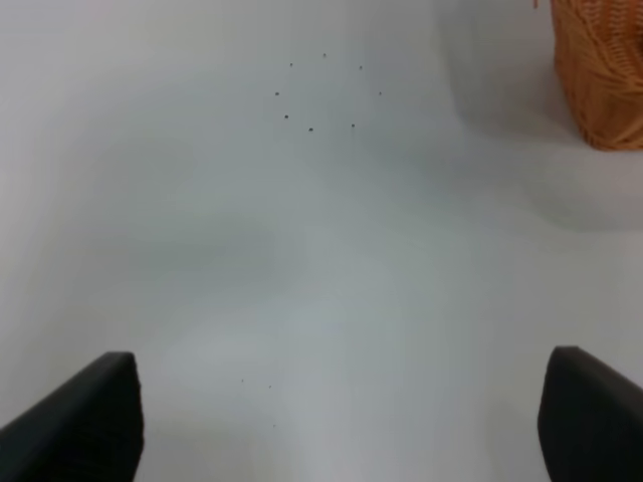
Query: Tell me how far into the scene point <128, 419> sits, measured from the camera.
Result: 12 cm.
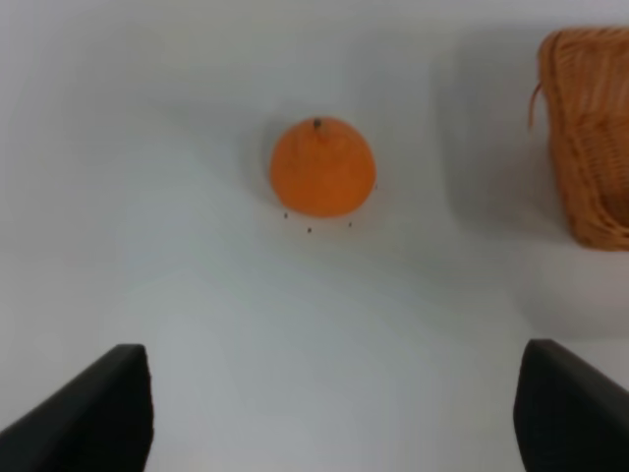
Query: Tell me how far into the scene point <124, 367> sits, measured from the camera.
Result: 11 cm.
